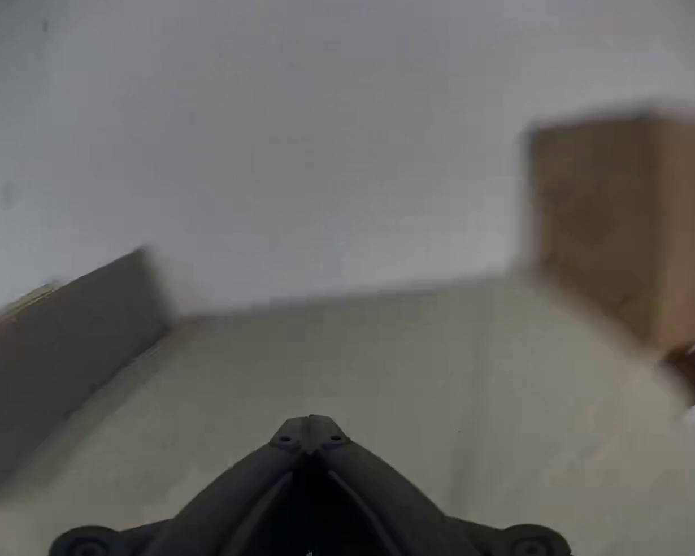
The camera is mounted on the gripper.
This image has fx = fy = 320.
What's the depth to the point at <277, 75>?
926 millimeters
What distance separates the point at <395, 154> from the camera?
983 millimeters
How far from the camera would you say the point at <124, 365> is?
919 millimeters
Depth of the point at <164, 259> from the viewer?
1241 millimeters
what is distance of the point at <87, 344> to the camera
792 millimeters
